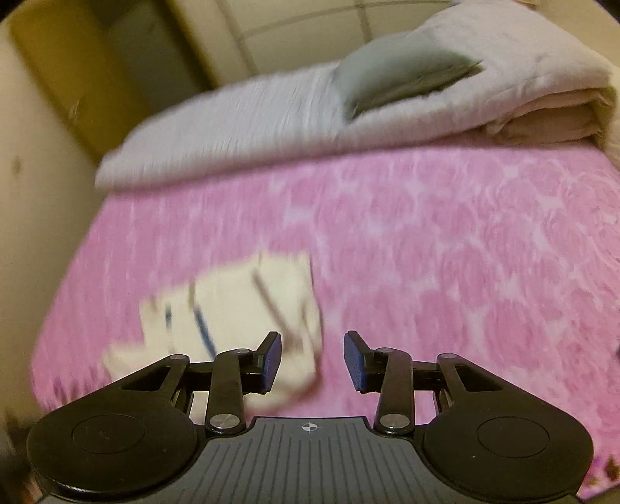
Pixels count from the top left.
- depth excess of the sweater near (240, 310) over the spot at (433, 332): 14 centimeters.
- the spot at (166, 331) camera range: 63 centimeters.
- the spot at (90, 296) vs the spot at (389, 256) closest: The spot at (389, 256).
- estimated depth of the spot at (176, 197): 92 centimeters.
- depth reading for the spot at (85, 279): 87 centimeters.
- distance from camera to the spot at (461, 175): 62 centimeters.
